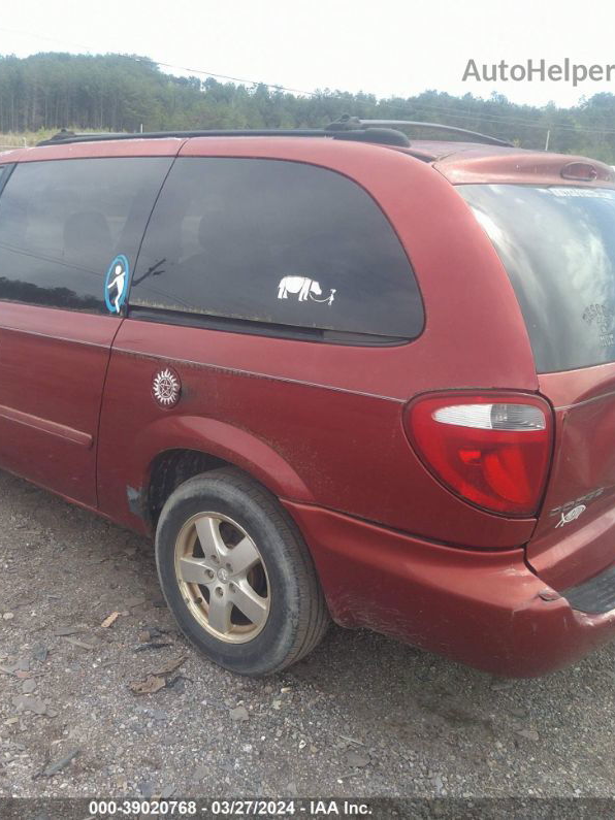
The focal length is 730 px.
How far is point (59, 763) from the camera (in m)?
2.25
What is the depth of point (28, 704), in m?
2.50
